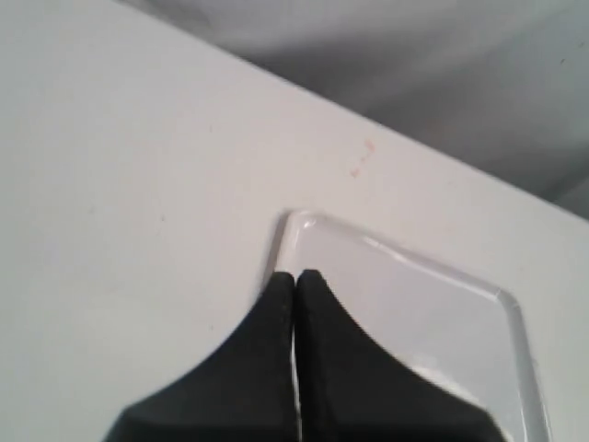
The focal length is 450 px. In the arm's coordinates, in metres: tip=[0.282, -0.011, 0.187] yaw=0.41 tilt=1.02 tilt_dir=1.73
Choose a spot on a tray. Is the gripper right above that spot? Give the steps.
Tray: pixel (414, 322)
Going straight down, the gripper lands at: (162, 438)
Gap right in the picture ~ 0.214 m
Gap up in the picture ~ 0.106 m
Picture right, in the arm's axes = (cos(yaw), sin(yaw)) = (cos(0.41), sin(0.41)) = (0.917, 0.399)
Picture up, in the arm's axes = (-sin(yaw), cos(yaw)) = (-0.399, 0.917)
Move = gap right * picture right + gap up * picture up = 0.214 * (0.917, 0.399) + 0.106 * (-0.399, 0.917) = (0.154, 0.183) m
Target = tip + move = (0.282, -0.011) + (0.154, 0.183) = (0.436, 0.172) m
Length of the move = sqrt(0.154**2 + 0.183**2) = 0.239 m
Lined up (within 0.02 m)? 0.239 >= 0.02, so no
